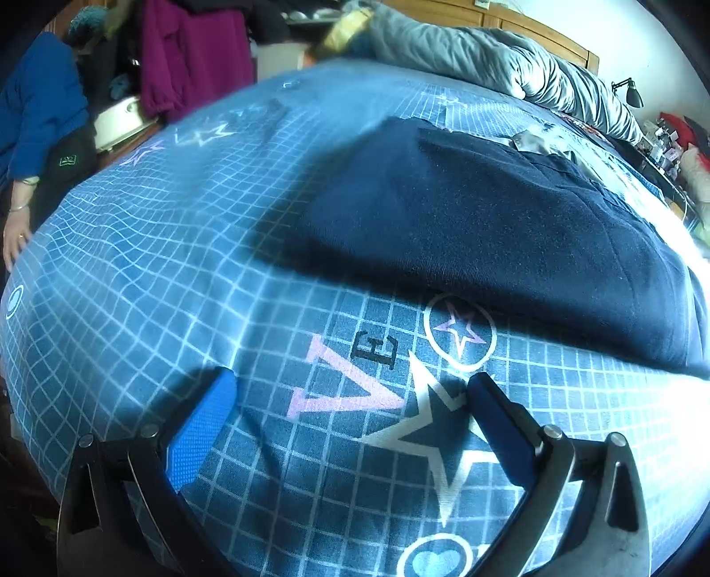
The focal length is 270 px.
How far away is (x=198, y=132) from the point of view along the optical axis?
27.8 centimetres

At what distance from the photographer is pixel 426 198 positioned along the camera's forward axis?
0.164 metres

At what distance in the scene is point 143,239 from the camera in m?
0.152

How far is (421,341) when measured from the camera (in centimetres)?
13.0

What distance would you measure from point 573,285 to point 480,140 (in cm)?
21.6

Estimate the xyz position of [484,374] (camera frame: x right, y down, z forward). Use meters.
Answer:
(0.055, 0.032, 0.102)

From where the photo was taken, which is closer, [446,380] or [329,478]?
[329,478]

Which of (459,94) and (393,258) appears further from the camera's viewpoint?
(459,94)

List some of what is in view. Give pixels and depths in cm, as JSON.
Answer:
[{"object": "star-printed blue bedsheet", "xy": [147, 266], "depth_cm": 13.7}]

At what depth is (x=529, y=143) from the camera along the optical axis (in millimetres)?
294

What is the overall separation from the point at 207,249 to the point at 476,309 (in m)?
0.161

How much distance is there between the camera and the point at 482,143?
0.242 m

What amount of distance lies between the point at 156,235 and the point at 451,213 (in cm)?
20.2

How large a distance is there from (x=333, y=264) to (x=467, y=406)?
0.317 feet

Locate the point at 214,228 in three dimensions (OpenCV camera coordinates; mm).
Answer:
(-92, -45, 161)

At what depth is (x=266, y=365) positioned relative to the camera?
11.8cm

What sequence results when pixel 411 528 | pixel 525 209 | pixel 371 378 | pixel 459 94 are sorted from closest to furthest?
1. pixel 411 528
2. pixel 371 378
3. pixel 525 209
4. pixel 459 94

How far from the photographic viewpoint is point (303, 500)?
0.266ft
